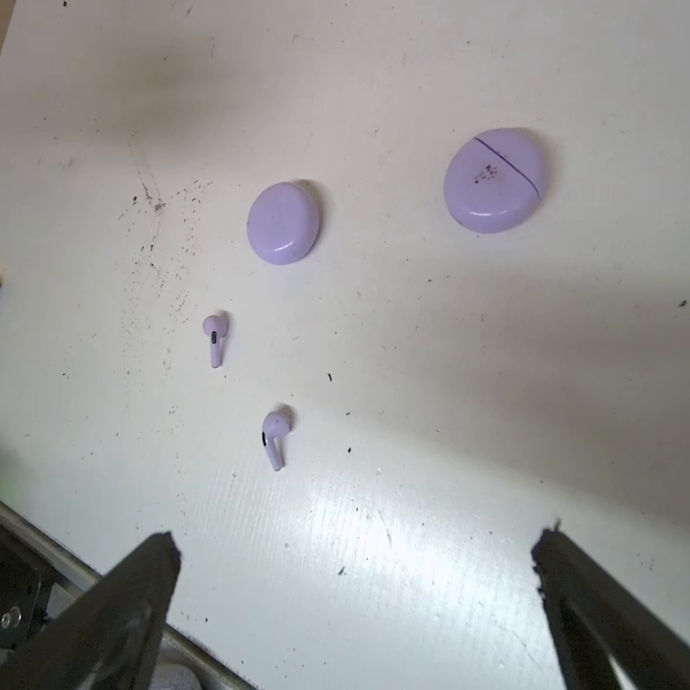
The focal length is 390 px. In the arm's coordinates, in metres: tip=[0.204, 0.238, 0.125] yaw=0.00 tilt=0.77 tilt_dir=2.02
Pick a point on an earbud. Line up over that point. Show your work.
Earbud: at (213, 324)
Going straight down, the gripper lands at: (437, 484)
Error right in the picture ≈ -0.143 m
Error up in the picture ≈ 0.090 m
Picture right, in the arm's axes = (cos(yaw), sin(yaw)) = (cos(0.00), sin(0.00)) = (1.000, 0.000)
Picture up, in the arm's axes = (-sin(yaw), cos(yaw)) = (0.000, 1.000)
Move = error right × picture right + error up × picture up = -0.143 × (1.000, 0.000) + 0.090 × (0.000, 1.000) = (-0.143, 0.090) m
Target = tip + move = (0.204, 0.238) + (-0.143, 0.090) = (0.061, 0.328) m
Distance to move = √((-0.143)² + 0.090²) = 0.169 m
Lined up before moving (within 0.02 m)? 0.169 ≥ 0.02, so no
